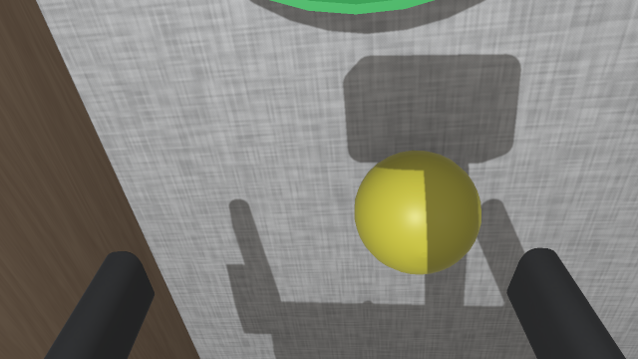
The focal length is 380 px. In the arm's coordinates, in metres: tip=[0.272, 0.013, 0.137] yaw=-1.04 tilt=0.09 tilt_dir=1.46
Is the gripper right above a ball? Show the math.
Ball: pixel (418, 212)
Spot straight below the gripper: (340, 135)
Error right in the picture ≈ 0.033 m
Error up in the picture ≈ -0.008 m
Picture right, in the arm's axes = (cos(yaw), sin(yaw)) = (cos(-1.04), sin(-1.04)) = (0.506, -0.862)
Picture up, in the arm's axes = (-sin(yaw), cos(yaw)) = (0.862, 0.506)
Move = error right × picture right + error up × picture up = 0.033 × (0.506, -0.862) + (-0.008) × (0.862, 0.506) = (0.010, -0.032) m
Goal = tip + move = (0.272, 0.013) + (0.010, -0.032) = (0.282, -0.019) m
Distance to move = √(0.010² + (-0.032)²) = 0.034 m
Lined up (within 0.02 m)? 0.034 ≥ 0.02, so no
